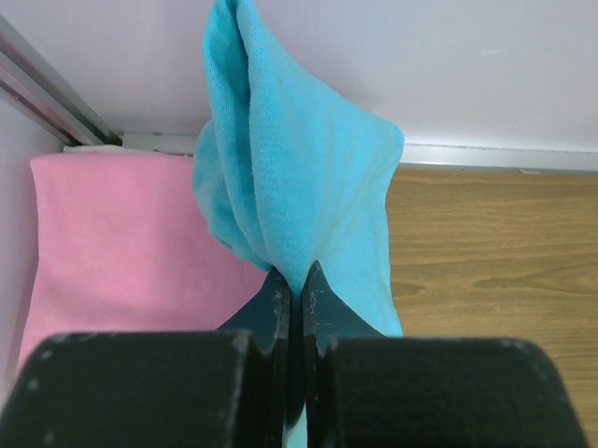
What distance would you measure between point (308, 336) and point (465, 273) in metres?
0.318

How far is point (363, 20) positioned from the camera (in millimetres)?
220

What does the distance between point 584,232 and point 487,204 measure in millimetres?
104

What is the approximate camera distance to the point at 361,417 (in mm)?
30

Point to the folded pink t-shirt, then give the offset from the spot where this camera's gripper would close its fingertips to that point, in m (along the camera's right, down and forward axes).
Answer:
[121,243], offset (-0.138, -0.002, 0.134)

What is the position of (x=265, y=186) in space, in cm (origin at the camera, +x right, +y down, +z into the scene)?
(-1.1, -1.2, 11.6)

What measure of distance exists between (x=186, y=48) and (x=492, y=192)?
313 millimetres

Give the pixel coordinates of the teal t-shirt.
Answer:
[299,168]

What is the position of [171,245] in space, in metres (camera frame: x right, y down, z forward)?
(-0.101, 0.017, 0.284)

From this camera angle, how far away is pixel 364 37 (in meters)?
0.235

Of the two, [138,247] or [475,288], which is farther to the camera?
[475,288]

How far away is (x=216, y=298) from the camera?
27.9 centimetres

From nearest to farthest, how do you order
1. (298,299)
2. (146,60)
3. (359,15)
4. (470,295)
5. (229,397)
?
(229,397)
(298,299)
(359,15)
(146,60)
(470,295)

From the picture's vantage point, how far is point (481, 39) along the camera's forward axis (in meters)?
0.234

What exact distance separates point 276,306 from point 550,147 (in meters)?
0.402

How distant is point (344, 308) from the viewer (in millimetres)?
94

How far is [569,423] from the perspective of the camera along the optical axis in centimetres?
2.9

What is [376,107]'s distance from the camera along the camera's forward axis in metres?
0.317
